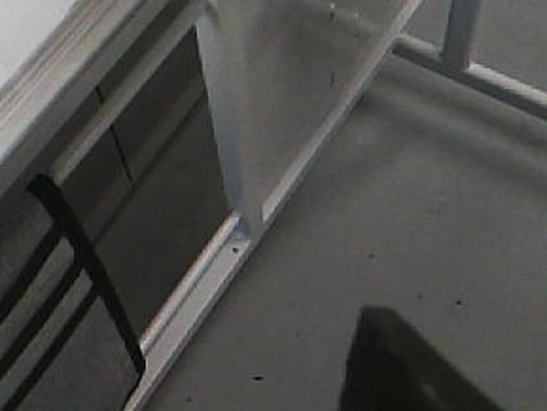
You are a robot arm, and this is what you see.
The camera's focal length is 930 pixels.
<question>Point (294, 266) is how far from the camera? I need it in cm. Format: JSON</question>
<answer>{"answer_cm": 121.0}</answer>
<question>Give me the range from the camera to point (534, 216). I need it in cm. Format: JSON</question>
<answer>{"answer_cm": 123.5}</answer>
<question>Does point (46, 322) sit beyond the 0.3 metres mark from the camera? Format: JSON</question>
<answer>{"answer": true}</answer>
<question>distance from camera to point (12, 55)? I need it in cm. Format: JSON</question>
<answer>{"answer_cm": 33.1}</answer>
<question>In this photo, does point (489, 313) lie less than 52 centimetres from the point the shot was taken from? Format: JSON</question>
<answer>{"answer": false}</answer>
